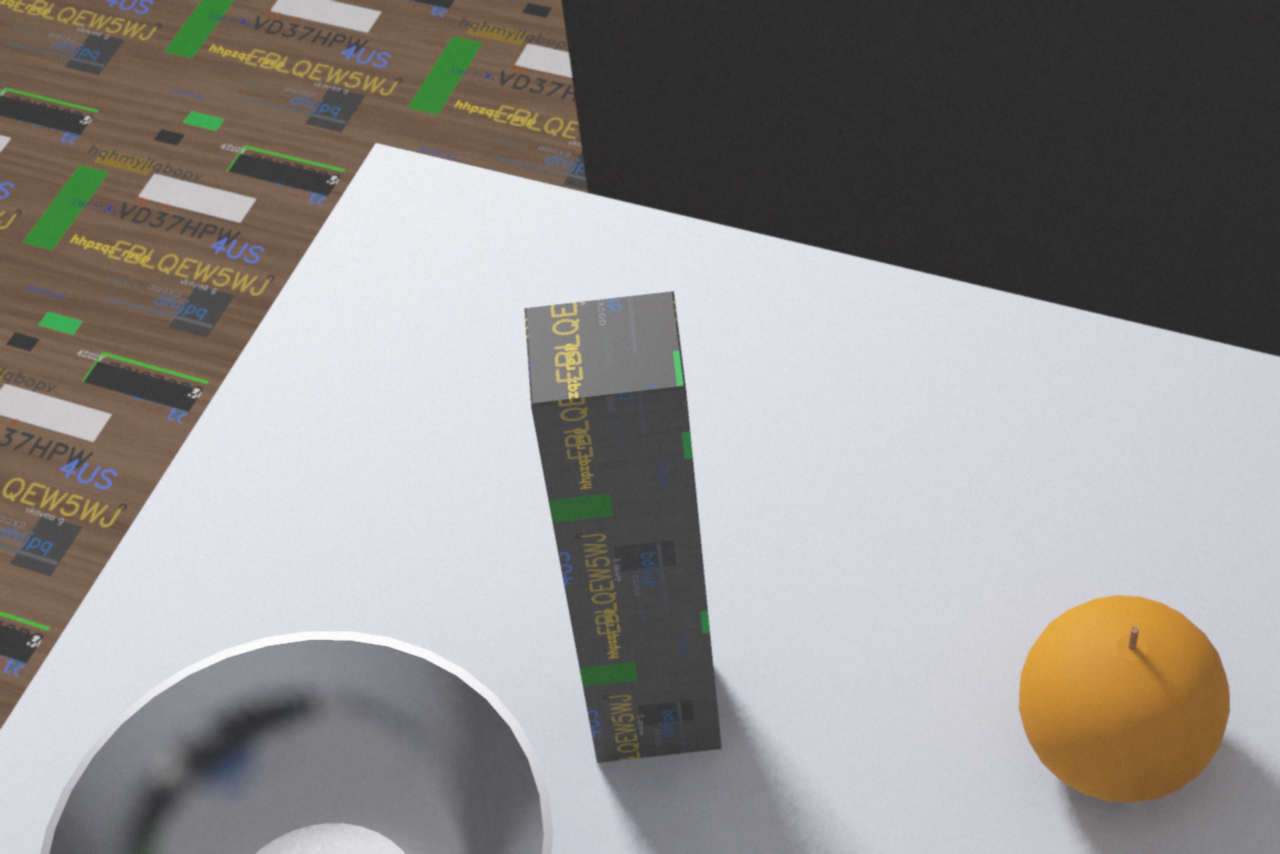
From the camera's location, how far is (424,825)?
769 mm

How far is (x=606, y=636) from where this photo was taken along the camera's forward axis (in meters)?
0.723

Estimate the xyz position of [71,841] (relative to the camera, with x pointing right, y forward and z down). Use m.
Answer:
(-0.184, 0.734, 0.134)

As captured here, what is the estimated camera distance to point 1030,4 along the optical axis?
1060 mm

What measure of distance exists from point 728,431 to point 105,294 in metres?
1.140

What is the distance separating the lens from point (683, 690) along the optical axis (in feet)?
2.468

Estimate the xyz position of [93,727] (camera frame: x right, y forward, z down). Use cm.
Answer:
(-19.6, 81.0, 10.8)

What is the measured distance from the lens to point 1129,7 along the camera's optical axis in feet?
3.409

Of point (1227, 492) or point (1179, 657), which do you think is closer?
point (1179, 657)

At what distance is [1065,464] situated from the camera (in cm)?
84.9

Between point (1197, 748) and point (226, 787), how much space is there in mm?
324

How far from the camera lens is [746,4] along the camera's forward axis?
1.129m

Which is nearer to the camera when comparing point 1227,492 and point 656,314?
point 656,314

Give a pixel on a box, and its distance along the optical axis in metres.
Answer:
(626, 519), 0.675 metres

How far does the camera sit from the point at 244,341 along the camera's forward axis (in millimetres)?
1853

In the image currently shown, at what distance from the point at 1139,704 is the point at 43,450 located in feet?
4.118

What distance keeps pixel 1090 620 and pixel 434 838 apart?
231 mm
